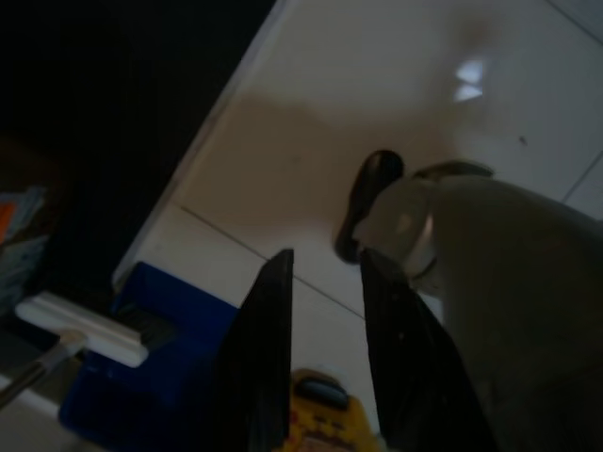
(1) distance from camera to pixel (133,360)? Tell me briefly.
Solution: That's 56.0 cm.
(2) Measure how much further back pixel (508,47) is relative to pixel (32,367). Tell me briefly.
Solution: About 10.8 cm.
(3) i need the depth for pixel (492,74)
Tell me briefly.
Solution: Around 59.8 cm.
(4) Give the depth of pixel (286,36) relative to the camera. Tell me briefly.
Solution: That's 58.0 cm.
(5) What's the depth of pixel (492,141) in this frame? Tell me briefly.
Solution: Roughly 62.2 cm from the viewpoint.
